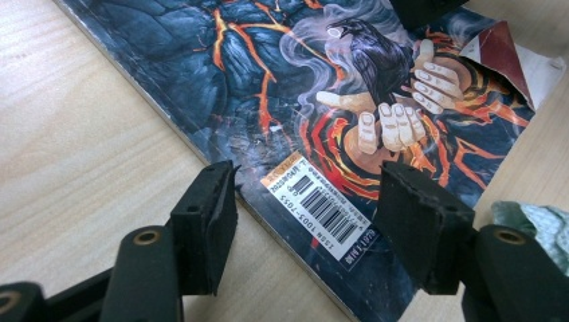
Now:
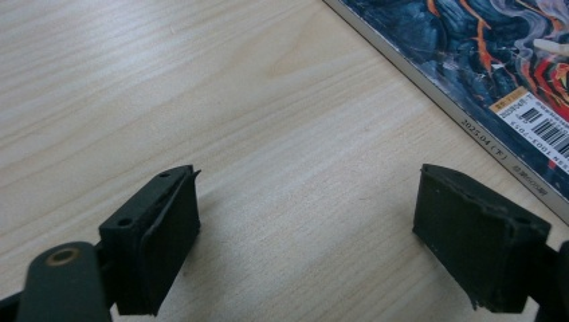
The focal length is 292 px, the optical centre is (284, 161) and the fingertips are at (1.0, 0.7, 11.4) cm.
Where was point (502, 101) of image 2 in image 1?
[275, 172]
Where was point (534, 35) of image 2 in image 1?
[318, 87]
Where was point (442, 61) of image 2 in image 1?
[217, 127]
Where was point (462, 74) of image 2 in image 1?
[236, 142]
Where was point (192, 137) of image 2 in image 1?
out of view
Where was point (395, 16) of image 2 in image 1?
[172, 73]
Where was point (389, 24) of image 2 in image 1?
[164, 84]
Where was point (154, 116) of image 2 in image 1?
out of view
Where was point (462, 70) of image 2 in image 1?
[237, 137]
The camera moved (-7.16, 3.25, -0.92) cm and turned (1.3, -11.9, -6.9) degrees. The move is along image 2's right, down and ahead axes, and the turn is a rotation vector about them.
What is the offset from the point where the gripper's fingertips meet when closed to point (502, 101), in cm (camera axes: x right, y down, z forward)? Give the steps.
Same point in image 1: (275, 172)
Lens distortion: small
With the camera's turn undone = (275, 172) rotated by (-1.3, 11.9, 6.9) degrees = (334, 181)
Shift in x = 334 - 502 = -168 px
Pixels from centre = 334 - 284 = 50 px
Depth = (focal length · move right - pixels from centre · move ahead) / shift = (292 · (-7.16) - 50 · (-0.92)) / (-168) = (-2090.72 - (-46)) / (-168) = -2044.72 / (-168) = 12.2 cm
Right of the camera = (x - centre x) · depth / focal length = (502 - 284) · 12.2 / 292 = 9.1 cm
Down from the camera = (y - centre y) · depth / focal length = (101 - 161) · 12.2 / 292 = -2.5 cm
Offset = (right, down, depth) - fingertips = (9.1, -2.5, 12.2) - (1.0, 0.7, 11.4) = (8.1, -3.2, 0.8) cm
Would closing now pinch that exact spot? no
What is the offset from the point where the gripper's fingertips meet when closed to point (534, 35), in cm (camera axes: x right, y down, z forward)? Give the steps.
Same point in image 1: (318, 87)
Lens distortion: small
With the camera's turn undone = (318, 87) rotated by (-1.3, 11.9, 6.9) degrees = (390, 99)
Shift in x = 390 - 534 = -144 px
Pixels from centre = 390 - 284 = 106 px
Depth = (focal length · move right - pixels from centre · move ahead) / shift = (292 · (-7.16) - 106 · (-0.92)) / (-144) = (-2090.72 - (-97.52)) / (-144) = -1993.2 / (-144) = 13.8 cm
Right of the camera = (x - centre x) · depth / focal length = (534 - 284) · 13.8 / 292 = 11.8 cm
Down from the camera = (y - centre y) · depth / focal length = (35 - 161) · 13.8 / 292 = -6.0 cm
Offset = (right, down, depth) - fingertips = (11.8, -6.0, 13.8) - (1.0, 0.7, 11.4) = (10.8, -6.7, 2.4) cm
Would closing now pinch that exact spot? no
